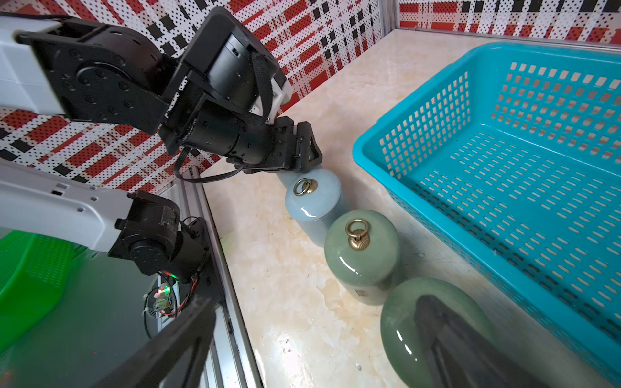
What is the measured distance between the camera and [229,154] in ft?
0.861

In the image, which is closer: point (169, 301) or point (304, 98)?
point (169, 301)

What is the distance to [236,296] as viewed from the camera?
35.6cm

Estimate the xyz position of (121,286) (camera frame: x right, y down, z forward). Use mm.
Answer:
(-387, 181, 442)

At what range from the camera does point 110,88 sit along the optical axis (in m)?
0.175

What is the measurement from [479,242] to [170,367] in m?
0.209

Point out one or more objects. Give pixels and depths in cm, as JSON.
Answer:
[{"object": "turquoise basket", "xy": [504, 161], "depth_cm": 31.9}, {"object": "pale blue canister", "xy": [312, 201], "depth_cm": 28.3}]

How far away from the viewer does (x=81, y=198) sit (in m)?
0.255

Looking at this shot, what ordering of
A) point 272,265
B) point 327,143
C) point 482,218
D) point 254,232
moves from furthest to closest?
point 327,143 > point 254,232 > point 272,265 > point 482,218

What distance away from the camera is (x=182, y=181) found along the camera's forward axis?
0.607 metres

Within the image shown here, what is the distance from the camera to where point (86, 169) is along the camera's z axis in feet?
1.678

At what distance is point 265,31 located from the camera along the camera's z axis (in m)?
0.551

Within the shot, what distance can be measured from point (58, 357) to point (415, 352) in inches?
23.76

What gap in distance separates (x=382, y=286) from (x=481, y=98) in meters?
0.314

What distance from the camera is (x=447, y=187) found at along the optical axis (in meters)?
0.326

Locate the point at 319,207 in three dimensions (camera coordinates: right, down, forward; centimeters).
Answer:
(1.1, 2.0, 27.8)

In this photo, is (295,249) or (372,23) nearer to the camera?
(295,249)

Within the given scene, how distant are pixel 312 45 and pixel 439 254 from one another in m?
0.605
